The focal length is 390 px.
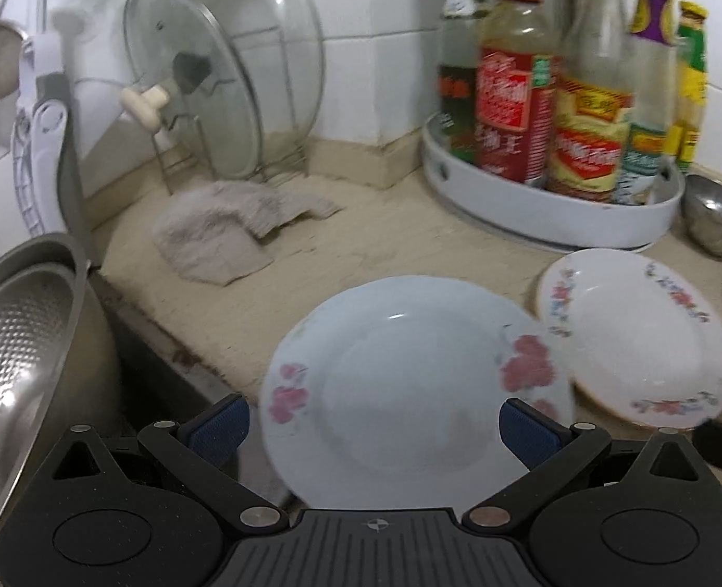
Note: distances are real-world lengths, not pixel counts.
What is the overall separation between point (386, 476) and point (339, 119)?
36.5 centimetres

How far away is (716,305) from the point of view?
0.265 meters

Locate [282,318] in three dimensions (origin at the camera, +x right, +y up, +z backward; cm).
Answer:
(-6.2, -1.9, -30.4)

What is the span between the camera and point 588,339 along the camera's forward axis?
0.845 ft

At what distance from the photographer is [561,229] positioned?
12.24 inches

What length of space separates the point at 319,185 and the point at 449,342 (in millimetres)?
263

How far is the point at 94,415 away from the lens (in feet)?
0.597

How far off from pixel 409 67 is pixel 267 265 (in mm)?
262

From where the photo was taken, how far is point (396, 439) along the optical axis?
8.79 inches

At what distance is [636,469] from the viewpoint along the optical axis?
2.58 inches

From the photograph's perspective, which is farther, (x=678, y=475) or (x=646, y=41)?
(x=646, y=41)

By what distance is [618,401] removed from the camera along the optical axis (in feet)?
0.680

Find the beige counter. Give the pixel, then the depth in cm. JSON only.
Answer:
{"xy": [389, 230], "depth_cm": 37.3}

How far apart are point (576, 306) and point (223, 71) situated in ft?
1.162

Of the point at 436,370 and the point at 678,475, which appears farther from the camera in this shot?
the point at 436,370

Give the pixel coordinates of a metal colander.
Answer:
[18, 355]

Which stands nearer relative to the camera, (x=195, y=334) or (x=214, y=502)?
(x=214, y=502)

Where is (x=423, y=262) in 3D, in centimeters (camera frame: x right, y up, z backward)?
(5.4, 2.7, -33.5)

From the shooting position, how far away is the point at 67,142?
285 millimetres
